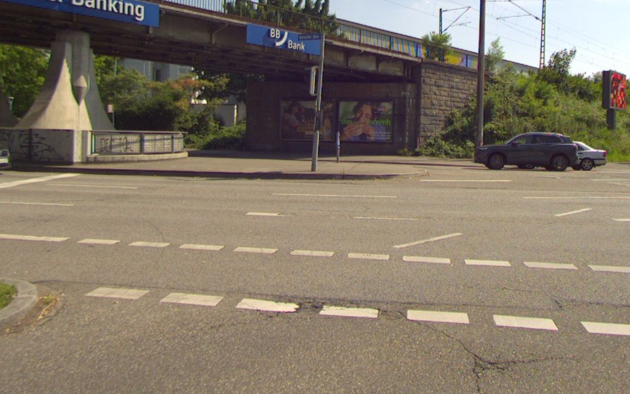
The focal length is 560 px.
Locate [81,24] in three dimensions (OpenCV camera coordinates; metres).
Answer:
(-9.15, -6.48, 21.87)

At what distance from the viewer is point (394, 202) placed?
38.3 ft

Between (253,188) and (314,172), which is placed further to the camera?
(314,172)

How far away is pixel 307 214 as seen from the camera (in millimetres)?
10012

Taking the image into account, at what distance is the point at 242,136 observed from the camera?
38.4 meters

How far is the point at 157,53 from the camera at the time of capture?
32.8 m

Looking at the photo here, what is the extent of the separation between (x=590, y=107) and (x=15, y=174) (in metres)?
42.7

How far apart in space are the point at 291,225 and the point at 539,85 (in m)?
37.9

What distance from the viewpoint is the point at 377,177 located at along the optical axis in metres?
17.2

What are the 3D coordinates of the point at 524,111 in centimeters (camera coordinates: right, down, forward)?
(1467, -573, 3872)

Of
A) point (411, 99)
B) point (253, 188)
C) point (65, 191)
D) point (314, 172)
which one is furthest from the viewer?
point (411, 99)

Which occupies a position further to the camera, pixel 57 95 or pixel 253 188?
pixel 57 95

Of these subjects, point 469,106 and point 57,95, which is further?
point 469,106

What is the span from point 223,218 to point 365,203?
325cm

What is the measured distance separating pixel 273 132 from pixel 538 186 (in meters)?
24.4

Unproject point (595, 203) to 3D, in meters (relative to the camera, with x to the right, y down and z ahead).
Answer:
(5.92, 0.13, 11.81)

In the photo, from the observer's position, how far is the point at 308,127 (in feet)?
123

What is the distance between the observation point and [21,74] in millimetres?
57696

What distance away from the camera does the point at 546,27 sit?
48363 mm

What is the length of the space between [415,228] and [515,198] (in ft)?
16.5

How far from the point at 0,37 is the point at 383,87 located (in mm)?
21676

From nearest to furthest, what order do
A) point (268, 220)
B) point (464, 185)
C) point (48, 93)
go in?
point (268, 220) → point (464, 185) → point (48, 93)

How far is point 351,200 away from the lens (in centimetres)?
1190
